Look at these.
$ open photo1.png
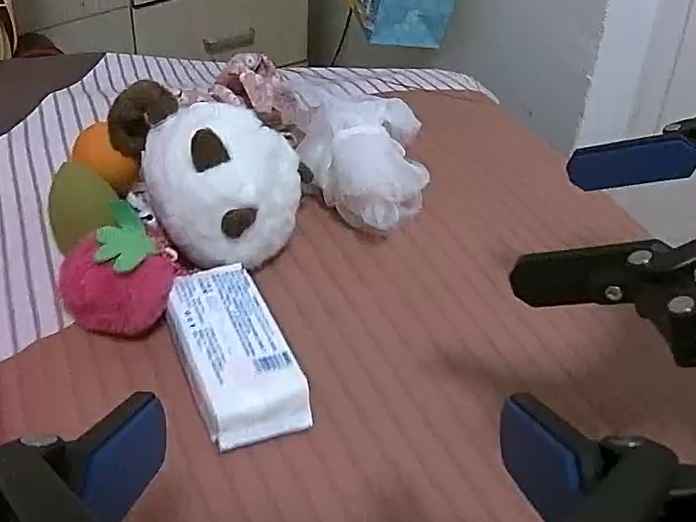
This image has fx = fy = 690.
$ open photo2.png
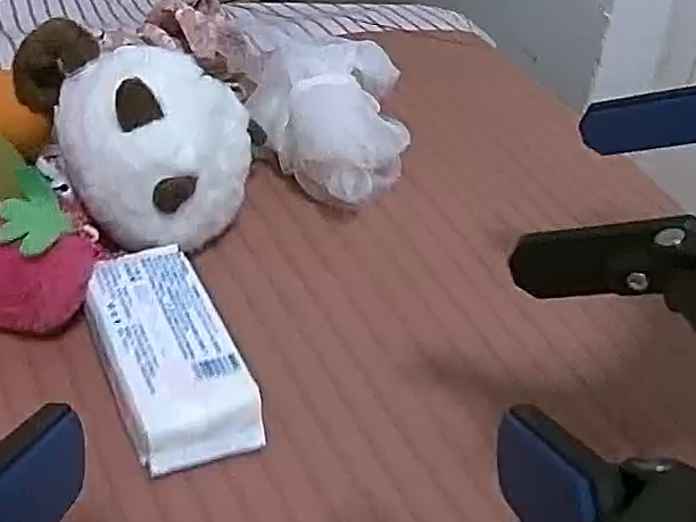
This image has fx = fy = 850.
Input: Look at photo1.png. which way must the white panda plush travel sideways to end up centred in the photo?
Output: right
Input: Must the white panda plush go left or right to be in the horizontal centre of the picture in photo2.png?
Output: right
